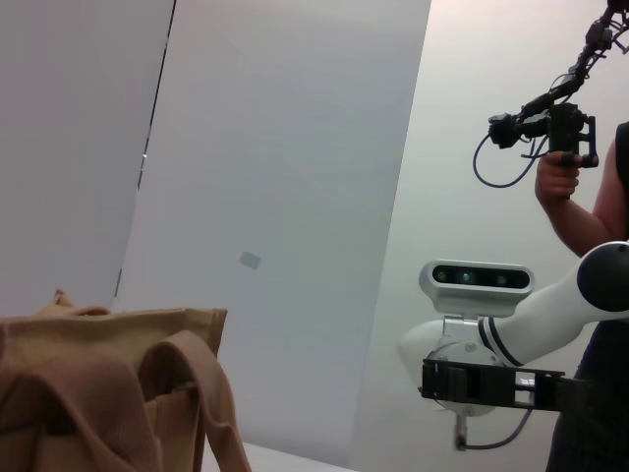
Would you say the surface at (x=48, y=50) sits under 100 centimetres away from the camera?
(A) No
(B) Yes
(B) Yes
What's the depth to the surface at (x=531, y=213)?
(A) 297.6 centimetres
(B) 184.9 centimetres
(B) 184.9 centimetres
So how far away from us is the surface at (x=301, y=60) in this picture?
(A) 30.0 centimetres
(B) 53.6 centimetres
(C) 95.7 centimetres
(C) 95.7 centimetres
